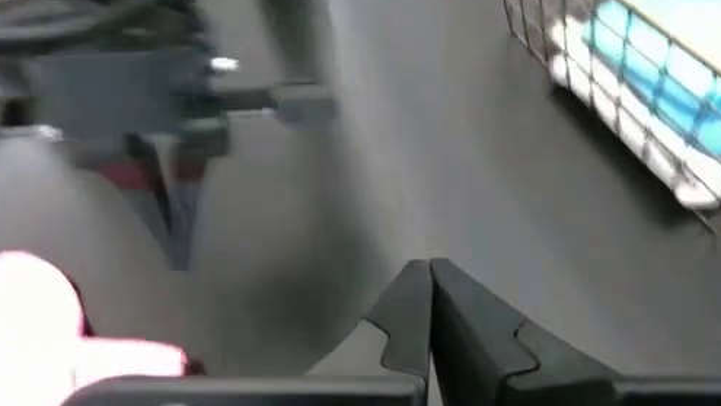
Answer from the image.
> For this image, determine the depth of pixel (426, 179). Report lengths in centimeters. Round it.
Approximately 35 centimeters.
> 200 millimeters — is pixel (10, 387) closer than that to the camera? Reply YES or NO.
NO
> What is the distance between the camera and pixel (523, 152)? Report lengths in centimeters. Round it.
35 centimeters, roughly.
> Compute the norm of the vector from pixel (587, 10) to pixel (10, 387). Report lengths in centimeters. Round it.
They're about 53 centimeters apart.
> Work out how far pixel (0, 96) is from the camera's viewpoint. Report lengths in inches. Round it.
I'd estimate 8 inches.
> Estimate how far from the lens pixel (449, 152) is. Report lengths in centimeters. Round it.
The camera is 36 centimeters from pixel (449, 152).
